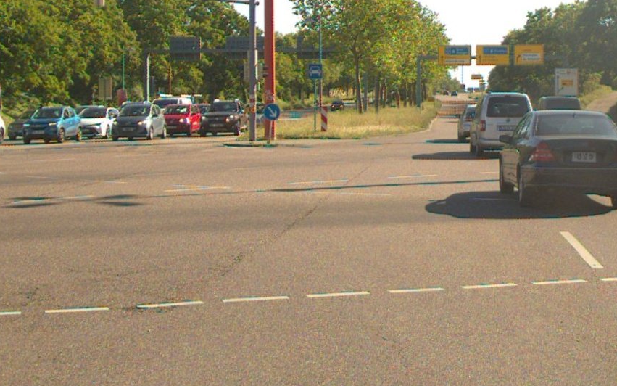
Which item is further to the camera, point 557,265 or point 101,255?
point 101,255

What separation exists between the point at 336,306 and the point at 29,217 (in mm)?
7982

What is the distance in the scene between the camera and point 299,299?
966 cm

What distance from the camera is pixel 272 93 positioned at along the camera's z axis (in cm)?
4732

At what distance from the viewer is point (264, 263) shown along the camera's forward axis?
11662 mm

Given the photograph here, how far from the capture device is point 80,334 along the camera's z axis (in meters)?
8.35

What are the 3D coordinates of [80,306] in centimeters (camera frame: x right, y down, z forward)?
(-180, 84, 965)

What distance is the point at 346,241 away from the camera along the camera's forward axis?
522 inches

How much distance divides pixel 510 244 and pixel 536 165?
3.93m

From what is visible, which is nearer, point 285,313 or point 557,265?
point 285,313

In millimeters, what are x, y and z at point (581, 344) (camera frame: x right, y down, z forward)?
(1811, 964, 7751)

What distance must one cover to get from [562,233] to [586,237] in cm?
38

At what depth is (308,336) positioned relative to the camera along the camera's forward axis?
8100 mm

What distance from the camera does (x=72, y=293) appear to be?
33.2 ft

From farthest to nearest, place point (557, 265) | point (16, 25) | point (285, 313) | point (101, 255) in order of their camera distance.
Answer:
point (16, 25) → point (101, 255) → point (557, 265) → point (285, 313)

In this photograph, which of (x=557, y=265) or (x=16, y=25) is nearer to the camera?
(x=557, y=265)

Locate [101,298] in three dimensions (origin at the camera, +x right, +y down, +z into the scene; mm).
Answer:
(-1678, 810, 9936)

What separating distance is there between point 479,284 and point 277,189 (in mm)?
10821

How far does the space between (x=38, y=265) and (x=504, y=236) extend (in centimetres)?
522

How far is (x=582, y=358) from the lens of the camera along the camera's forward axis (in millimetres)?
7330

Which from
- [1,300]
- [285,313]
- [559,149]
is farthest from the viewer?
[559,149]

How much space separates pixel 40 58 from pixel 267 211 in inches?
2506

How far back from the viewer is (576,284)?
10.2 meters
